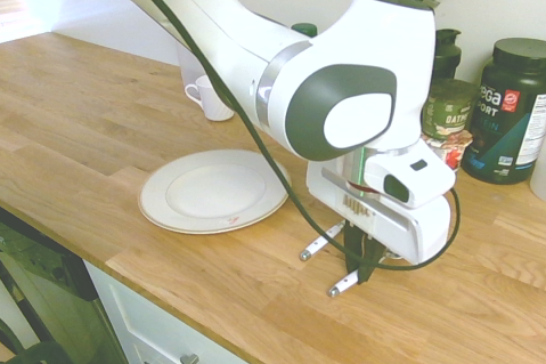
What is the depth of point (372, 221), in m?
0.516
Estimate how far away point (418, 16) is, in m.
0.375
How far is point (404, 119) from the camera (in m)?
0.427
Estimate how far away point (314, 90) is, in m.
0.343
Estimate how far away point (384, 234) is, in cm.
50.8
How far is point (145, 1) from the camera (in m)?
0.337
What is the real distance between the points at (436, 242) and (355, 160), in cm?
12.0
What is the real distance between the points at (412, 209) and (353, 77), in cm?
15.4
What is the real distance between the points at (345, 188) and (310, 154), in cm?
15.9
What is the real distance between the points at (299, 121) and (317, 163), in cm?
20.2
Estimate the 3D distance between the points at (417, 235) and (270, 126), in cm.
19.0
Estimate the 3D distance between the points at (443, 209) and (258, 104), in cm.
21.3
